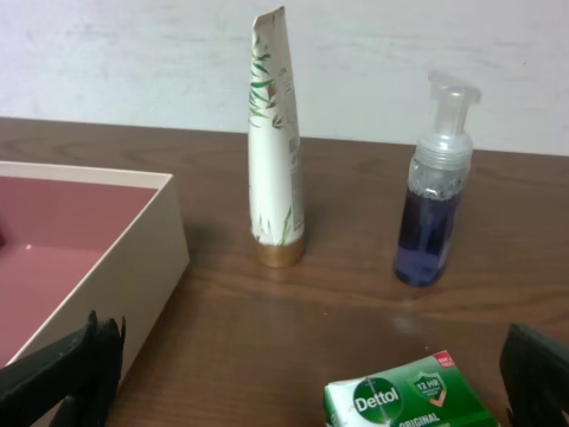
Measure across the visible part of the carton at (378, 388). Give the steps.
Actual span ≈ 7.8 cm
Opposite edges: (325, 388), (472, 388)
Apparent span = 472 − 325 = 147 px
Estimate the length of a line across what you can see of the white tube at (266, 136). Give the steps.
Actual span ≈ 4.2 cm
Opposite edges: (247, 138), (299, 135)
Apparent span = √((299 − 247)² + (138 − 135)²) = 52 px
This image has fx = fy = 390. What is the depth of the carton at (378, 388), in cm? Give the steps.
Distance = focal length × actual span / apparent span = 390 × 7.8 / 147 = 20.7 cm
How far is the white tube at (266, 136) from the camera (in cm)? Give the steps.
Distance = focal length × actual span / apparent span = 390 × 4.2 / 52 = 31.5 cm
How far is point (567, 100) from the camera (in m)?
0.528
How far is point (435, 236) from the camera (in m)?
0.307
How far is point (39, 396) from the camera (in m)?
0.068
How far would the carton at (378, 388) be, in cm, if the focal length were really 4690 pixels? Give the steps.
Distance = focal length × actual span / apparent span = 4690 × 7.8 / 147 = 248.9 cm
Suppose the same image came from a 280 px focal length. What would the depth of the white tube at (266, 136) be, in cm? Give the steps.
Distance = focal length × actual span / apparent span = 280 × 4.2 / 52 = 22.6 cm
